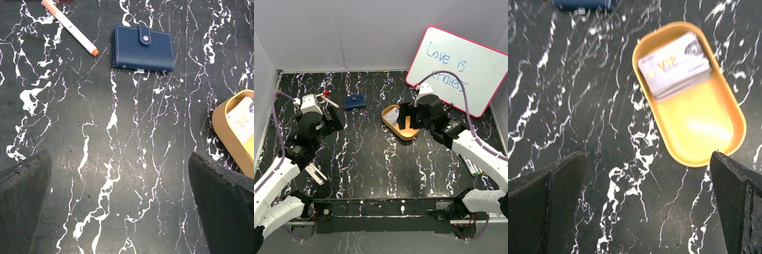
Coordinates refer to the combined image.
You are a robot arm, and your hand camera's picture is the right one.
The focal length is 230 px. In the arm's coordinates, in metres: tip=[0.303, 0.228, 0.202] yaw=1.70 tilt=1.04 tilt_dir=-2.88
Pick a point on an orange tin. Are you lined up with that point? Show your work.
Orange tin: at (698, 129)
Going straight down, the gripper lands at: (677, 159)
Error right in the picture ~ 0.027 m
Error up in the picture ~ 0.043 m
Picture right, in the arm's axes = (cos(yaw), sin(yaw)) = (cos(1.70), sin(1.70)) = (-0.129, 0.992)
Picture up, in the arm's axes = (-sin(yaw), cos(yaw)) = (-0.992, -0.129)
Move = error right * picture right + error up * picture up = 0.027 * (-0.129, 0.992) + 0.043 * (-0.992, -0.129) = (-0.046, 0.021) m
New position = tip + move = (0.303, 0.228) + (-0.046, 0.021) = (0.257, 0.249) m
Length of the move = sqrt((-0.046)**2 + 0.021**2) = 0.051 m
Lined up (within 0.02 m)? 0.051 >= 0.02, so no
